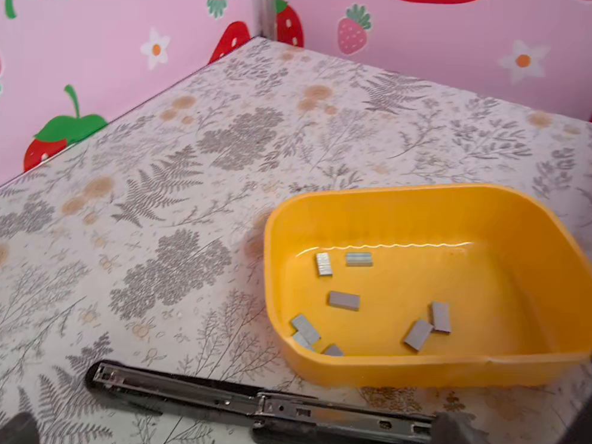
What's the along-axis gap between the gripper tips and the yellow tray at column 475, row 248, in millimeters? 272
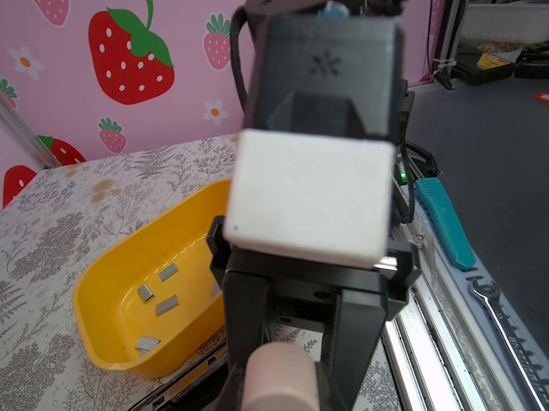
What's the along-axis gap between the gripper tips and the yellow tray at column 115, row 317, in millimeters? 190
